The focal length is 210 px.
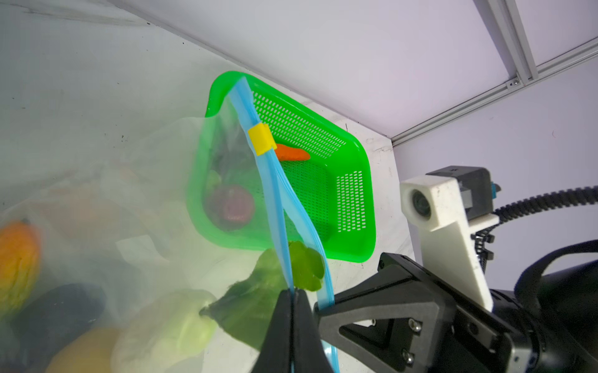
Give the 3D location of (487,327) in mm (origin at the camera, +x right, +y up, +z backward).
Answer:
(115, -80, -124)

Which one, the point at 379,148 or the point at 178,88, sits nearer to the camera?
the point at 178,88

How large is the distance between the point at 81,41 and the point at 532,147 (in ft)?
3.294

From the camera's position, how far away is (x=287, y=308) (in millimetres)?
81

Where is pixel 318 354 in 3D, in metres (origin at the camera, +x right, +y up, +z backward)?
(0.008, -0.047, -0.062)

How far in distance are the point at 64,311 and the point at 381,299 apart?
0.333 m

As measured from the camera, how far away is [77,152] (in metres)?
0.275

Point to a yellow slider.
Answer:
(262, 138)

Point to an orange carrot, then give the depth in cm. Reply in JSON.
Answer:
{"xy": [291, 152], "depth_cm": 46.3}

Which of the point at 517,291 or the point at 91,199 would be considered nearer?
the point at 517,291

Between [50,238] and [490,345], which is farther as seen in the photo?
[50,238]

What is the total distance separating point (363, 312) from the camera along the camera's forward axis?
140 millimetres

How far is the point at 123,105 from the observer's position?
1.052 feet

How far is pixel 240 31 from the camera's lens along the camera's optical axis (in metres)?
0.430

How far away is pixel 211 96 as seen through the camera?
30.1 centimetres

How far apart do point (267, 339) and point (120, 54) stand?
0.450m

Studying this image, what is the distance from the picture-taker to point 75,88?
29.2 cm

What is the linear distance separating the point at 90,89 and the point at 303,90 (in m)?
0.442

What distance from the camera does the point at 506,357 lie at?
11.2 cm
